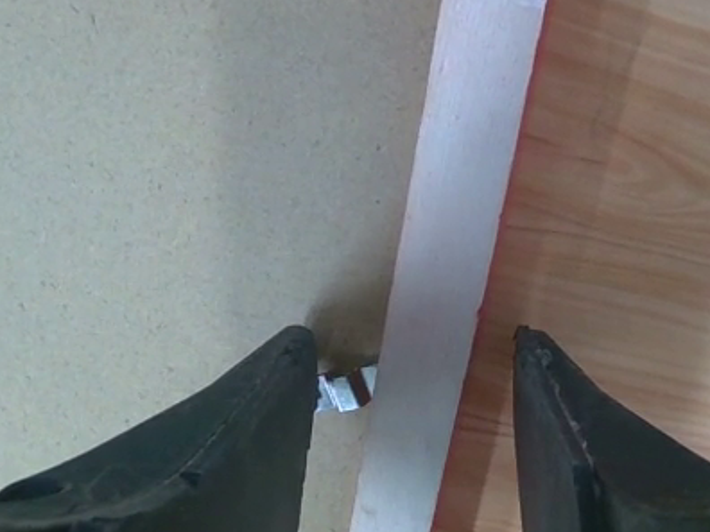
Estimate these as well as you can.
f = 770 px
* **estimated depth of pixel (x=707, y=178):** 13.0 cm
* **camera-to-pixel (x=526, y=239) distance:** 14.3 cm
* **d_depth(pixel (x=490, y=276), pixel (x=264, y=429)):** 4.3 cm
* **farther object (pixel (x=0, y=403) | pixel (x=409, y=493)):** pixel (x=0, y=403)
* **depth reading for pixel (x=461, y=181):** 13.6 cm
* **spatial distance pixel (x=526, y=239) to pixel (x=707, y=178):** 3.4 cm
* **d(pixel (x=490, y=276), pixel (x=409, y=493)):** 4.9 cm
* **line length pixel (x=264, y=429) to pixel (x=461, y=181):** 5.8 cm
